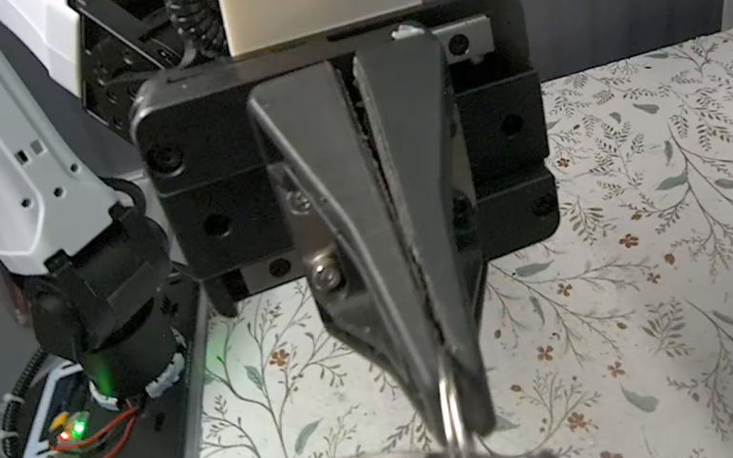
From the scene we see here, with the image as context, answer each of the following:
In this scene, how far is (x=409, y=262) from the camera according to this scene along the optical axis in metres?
0.12

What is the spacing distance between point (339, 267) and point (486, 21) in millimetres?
72

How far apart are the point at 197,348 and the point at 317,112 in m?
0.48

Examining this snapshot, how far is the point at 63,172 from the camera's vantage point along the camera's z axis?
18.30 inches

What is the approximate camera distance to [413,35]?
0.15 meters

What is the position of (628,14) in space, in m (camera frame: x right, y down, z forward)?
(0.347, -0.268, 0.779)

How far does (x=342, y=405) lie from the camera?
1.689 ft

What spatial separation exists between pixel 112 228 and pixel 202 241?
0.34m

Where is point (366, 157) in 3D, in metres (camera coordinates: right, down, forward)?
(0.000, -0.014, 0.133)

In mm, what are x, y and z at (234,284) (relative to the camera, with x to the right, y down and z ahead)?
(-35, 13, 195)

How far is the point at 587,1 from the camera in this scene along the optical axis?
0.76 m

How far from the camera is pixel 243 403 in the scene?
54.3cm

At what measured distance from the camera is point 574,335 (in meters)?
0.50

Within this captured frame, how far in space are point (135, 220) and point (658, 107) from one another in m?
0.54

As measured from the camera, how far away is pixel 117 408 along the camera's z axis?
0.56 metres

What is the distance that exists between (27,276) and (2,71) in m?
0.13

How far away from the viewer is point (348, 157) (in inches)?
5.23
